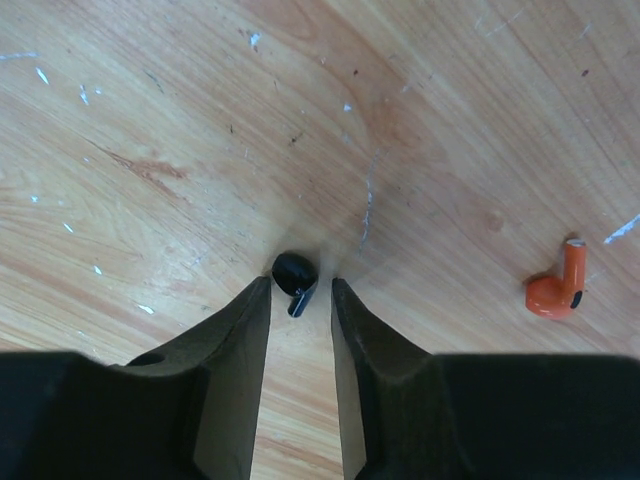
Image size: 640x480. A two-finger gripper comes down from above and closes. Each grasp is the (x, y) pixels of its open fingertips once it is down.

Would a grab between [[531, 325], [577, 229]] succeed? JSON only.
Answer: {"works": false, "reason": "slips"}

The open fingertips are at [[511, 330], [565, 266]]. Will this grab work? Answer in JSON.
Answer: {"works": false, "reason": "finger_hits_object"}

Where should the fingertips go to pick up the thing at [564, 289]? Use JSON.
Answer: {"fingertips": [[514, 248], [584, 311]]}

